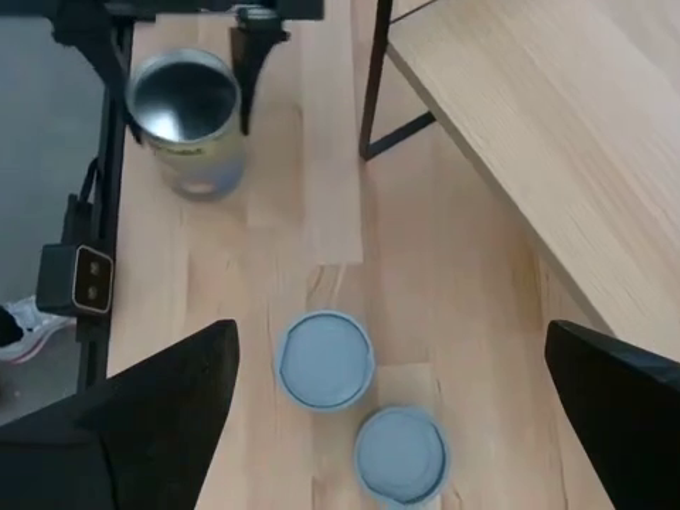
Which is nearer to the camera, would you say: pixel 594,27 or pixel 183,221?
pixel 594,27
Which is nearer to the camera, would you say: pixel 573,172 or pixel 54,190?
pixel 573,172
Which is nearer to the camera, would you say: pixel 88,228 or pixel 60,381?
pixel 88,228
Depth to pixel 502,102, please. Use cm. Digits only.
23.8
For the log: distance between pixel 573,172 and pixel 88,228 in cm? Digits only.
32.3
